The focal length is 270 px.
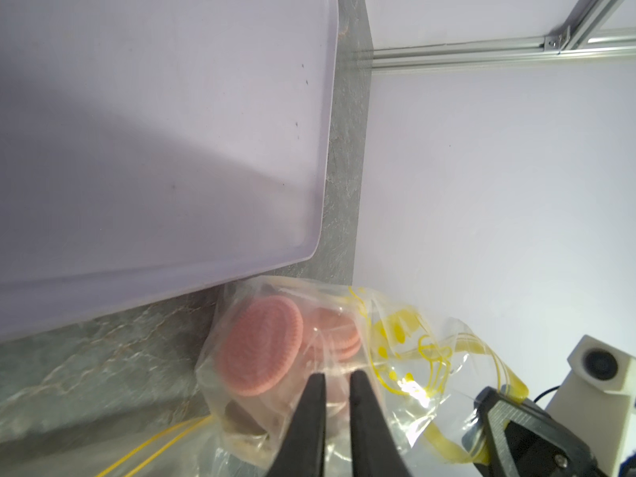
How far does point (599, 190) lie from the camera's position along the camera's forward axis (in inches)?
19.92

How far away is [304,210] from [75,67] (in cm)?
20.2

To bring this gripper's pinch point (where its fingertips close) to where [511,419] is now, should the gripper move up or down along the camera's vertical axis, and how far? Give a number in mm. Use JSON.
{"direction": "down", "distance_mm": 51}

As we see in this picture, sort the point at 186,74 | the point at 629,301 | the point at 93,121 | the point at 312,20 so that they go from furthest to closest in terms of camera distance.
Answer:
the point at 629,301
the point at 312,20
the point at 186,74
the point at 93,121

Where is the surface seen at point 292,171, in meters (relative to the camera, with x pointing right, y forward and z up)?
(-0.022, 0.242, 0.056)

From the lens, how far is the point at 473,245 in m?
0.575

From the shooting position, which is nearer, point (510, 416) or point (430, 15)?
point (510, 416)

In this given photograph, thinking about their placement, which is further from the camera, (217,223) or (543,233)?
(543,233)

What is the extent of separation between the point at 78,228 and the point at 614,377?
31.9 cm

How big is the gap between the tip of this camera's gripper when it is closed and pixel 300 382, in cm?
1.8

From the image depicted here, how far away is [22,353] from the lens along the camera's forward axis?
0.288 feet

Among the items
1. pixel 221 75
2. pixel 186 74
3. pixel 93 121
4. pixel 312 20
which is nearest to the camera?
pixel 93 121

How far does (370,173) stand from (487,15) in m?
0.354

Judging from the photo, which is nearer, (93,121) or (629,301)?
(93,121)

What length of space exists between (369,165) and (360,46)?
9.22 inches

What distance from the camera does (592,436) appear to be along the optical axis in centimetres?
17.8

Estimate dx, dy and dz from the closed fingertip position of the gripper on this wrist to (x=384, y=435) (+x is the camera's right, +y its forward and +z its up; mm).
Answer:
(11, -29, 4)

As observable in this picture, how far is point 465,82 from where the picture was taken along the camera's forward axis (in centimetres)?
58.3

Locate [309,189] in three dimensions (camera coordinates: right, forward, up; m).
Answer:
(-0.008, 0.287, 0.049)

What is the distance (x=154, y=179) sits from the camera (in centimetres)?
11.9

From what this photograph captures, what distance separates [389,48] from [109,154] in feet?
2.209

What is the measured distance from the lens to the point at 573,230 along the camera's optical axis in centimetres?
51.9

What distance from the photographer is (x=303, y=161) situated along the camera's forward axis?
26.4 cm

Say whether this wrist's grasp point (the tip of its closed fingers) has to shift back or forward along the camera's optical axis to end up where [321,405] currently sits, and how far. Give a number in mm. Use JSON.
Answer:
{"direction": "back", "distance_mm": 18}

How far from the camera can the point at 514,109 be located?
0.554m

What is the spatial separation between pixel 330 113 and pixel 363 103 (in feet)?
0.826

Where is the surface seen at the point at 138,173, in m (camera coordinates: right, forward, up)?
(-0.072, 0.112, 0.024)
